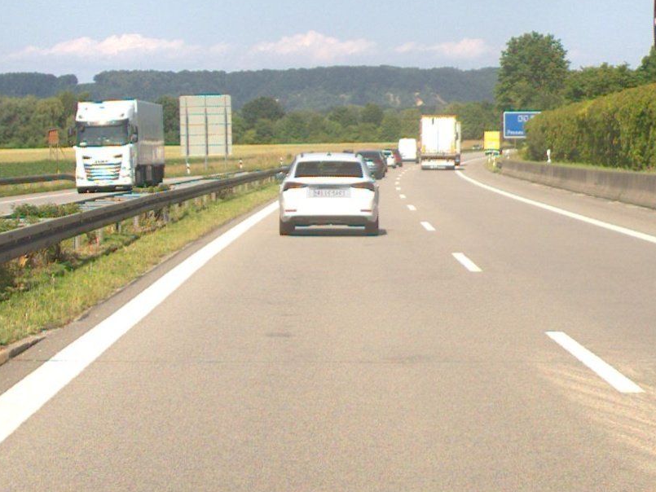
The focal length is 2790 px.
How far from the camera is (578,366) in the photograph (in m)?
18.9

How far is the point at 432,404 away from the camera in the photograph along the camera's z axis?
16245 millimetres

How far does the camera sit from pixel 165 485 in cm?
1229

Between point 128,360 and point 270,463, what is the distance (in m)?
6.27

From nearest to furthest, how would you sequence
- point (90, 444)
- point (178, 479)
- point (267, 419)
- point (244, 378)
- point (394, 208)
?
point (178, 479)
point (90, 444)
point (267, 419)
point (244, 378)
point (394, 208)

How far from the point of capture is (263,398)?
54.2 ft

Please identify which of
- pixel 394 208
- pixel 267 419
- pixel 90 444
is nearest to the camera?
pixel 90 444

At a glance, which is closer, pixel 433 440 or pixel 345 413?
pixel 433 440

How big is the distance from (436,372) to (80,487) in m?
6.46

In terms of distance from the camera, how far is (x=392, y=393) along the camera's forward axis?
16813 mm

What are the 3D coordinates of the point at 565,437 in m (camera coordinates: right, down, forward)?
(1.22, 0.98, 14.33)

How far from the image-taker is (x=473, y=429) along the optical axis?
14.7 metres

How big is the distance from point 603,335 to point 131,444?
29.3 feet

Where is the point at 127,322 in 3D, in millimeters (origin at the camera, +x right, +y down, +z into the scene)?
(-1714, 643, 23869)

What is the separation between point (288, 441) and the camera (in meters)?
14.2

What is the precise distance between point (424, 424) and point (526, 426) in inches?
21.6

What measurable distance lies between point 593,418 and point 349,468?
8.81ft

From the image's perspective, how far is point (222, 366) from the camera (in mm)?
18871

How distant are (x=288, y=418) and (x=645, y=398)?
250 cm

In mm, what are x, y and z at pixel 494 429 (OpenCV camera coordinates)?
(873, 961, 14696)

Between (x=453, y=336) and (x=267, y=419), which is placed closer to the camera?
(x=267, y=419)

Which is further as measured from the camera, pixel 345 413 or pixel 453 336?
pixel 453 336

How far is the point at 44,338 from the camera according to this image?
67.8 ft
